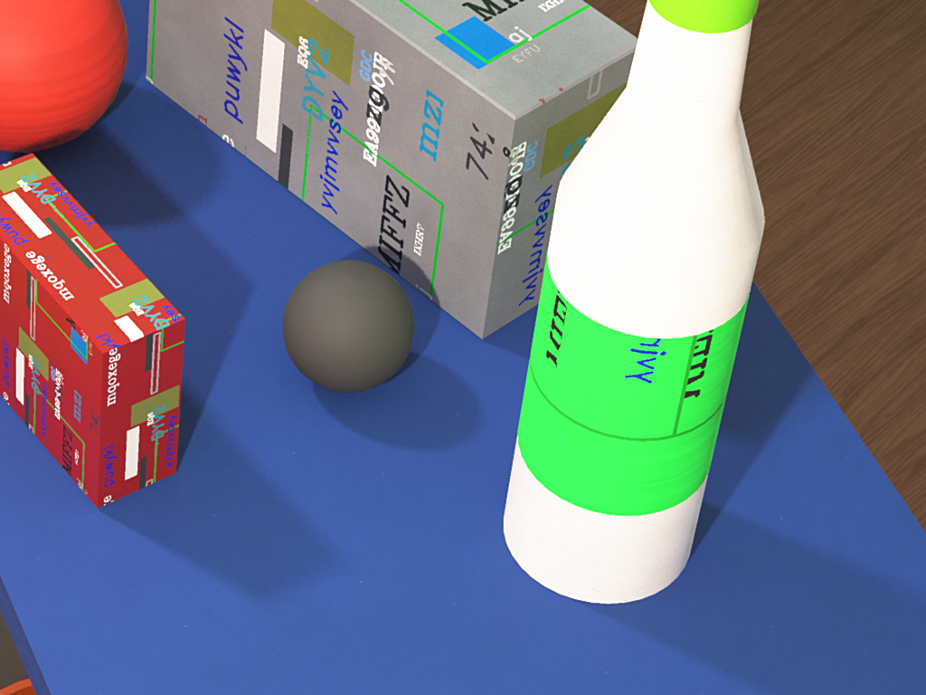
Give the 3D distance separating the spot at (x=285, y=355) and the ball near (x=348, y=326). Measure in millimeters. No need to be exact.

Best guess: 46 mm.

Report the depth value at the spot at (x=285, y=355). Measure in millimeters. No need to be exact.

Its depth is about 1060 mm.

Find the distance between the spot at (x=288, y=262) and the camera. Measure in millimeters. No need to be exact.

I'd say 1092 mm.

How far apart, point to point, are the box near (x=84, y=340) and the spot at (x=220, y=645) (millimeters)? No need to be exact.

That's roughly 100 mm.

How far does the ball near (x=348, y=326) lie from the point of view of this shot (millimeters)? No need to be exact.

1020 mm or so.

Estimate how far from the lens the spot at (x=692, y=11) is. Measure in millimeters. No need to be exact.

Looks like 854 mm.

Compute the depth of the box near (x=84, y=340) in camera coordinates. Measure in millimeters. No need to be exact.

Approximately 962 mm.

